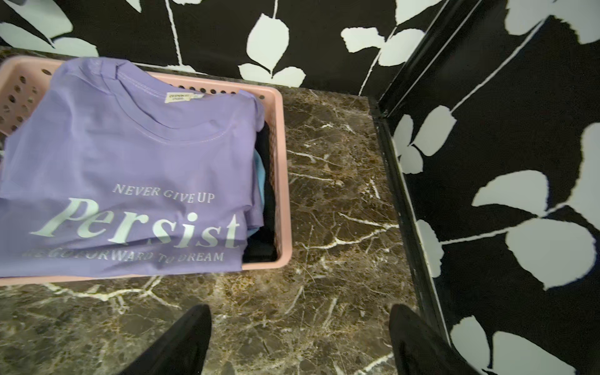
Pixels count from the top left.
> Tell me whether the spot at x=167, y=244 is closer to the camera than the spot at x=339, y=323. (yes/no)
Yes.
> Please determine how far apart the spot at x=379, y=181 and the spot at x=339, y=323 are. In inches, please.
Around 9.6 inches.
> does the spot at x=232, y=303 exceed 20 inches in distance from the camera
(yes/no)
No.
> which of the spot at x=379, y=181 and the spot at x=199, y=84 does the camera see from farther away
The spot at x=379, y=181 is more distant.
